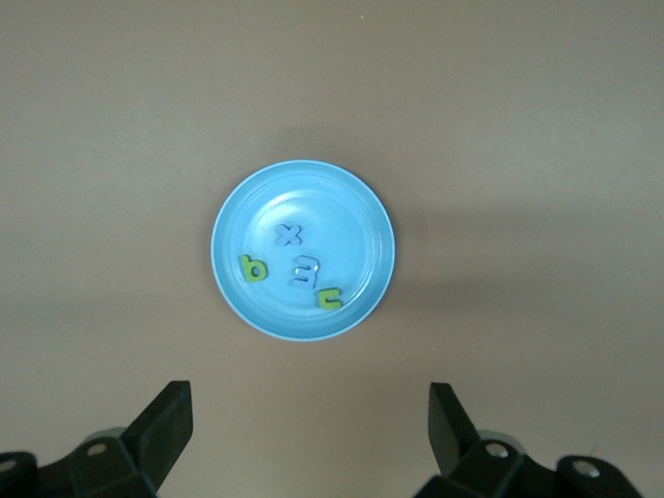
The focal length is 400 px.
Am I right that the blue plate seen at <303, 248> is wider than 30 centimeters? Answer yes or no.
No.
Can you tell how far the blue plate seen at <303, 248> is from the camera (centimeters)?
46.0
